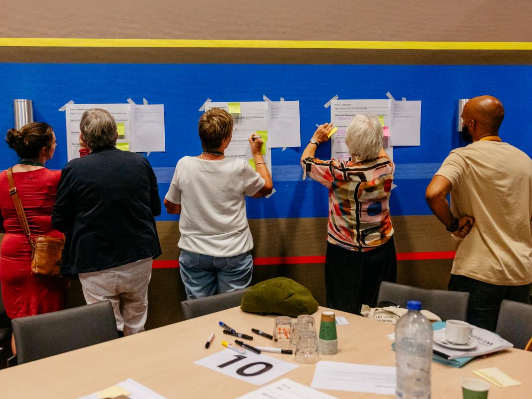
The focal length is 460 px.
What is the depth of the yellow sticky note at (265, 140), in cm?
344.9
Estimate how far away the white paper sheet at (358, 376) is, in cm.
151.4
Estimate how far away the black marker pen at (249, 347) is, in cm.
177.1
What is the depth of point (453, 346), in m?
1.660
